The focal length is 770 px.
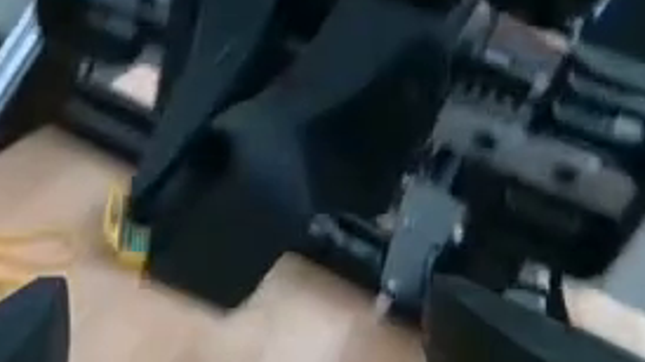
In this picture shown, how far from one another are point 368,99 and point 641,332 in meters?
0.608

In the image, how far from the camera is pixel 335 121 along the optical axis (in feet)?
0.598

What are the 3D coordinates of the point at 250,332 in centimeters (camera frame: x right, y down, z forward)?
(-4.7, 9.7, 49.1)

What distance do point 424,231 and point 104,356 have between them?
281 mm

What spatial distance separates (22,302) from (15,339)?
1.2cm

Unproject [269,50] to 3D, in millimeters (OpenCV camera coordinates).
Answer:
(-13, -32, 188)

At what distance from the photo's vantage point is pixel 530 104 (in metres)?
0.204

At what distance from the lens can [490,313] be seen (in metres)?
0.097

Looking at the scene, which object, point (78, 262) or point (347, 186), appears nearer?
point (347, 186)

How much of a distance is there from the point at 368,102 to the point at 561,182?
0.054 metres

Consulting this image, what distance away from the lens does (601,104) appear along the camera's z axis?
0.201 metres

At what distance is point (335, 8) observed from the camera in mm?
182

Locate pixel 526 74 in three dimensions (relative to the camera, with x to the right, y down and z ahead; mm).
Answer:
(49, -26, 201)

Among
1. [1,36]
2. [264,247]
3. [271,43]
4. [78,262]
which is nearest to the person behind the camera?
[264,247]

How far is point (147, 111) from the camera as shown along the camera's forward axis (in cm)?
63.3

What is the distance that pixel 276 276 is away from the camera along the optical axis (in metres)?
0.557

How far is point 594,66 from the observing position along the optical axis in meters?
0.195

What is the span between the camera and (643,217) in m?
0.199

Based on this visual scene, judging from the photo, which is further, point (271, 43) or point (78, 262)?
point (78, 262)

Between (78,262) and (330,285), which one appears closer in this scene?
(78,262)

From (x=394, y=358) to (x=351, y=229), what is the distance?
0.119 meters

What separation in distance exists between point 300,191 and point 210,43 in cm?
4.6

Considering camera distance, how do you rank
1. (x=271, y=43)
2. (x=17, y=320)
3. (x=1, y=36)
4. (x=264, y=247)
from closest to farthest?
(x=17, y=320) → (x=264, y=247) → (x=271, y=43) → (x=1, y=36)
